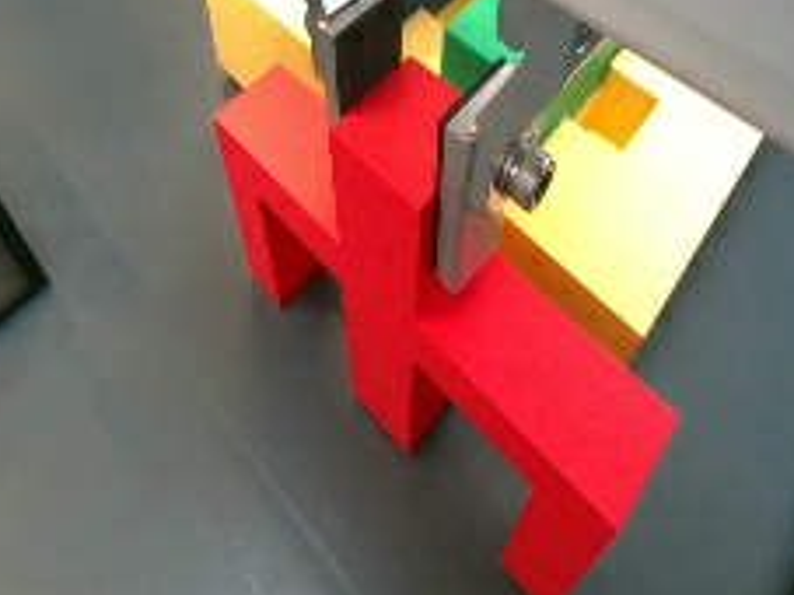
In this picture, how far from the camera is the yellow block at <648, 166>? 20 cm
